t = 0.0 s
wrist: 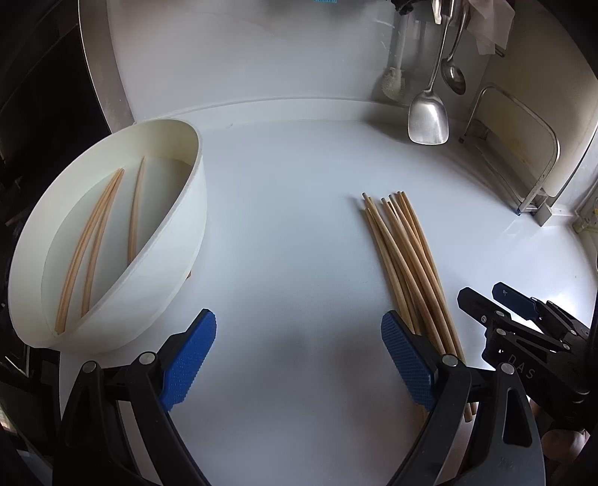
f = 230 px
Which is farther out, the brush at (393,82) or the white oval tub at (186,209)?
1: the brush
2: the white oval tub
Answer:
1
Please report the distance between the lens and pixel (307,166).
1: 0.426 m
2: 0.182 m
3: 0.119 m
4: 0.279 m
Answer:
4
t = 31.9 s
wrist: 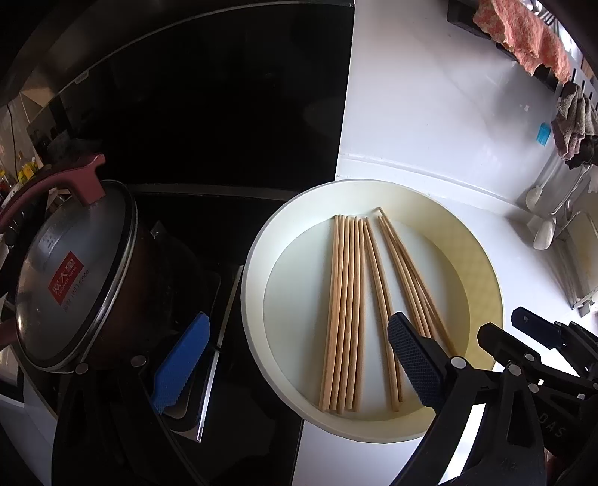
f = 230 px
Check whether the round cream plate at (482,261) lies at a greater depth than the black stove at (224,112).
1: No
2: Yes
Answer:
1
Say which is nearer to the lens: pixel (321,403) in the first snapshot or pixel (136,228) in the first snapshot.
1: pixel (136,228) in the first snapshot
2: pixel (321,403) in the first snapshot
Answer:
2
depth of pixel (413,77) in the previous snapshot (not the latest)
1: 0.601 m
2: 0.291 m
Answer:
2
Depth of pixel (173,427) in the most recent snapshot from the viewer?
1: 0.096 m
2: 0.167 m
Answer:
2
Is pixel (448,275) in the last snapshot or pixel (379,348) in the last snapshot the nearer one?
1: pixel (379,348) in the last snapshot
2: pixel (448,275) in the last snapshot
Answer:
1
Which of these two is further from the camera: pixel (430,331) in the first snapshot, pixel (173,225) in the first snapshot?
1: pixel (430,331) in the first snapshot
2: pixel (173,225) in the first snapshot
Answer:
1
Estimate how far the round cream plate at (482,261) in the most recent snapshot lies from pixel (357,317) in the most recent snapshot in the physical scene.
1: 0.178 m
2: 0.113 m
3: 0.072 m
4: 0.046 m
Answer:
1
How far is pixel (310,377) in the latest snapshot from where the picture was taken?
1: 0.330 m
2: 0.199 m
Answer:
2
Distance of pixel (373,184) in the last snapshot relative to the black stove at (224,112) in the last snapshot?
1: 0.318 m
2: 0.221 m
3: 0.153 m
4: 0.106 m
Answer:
2
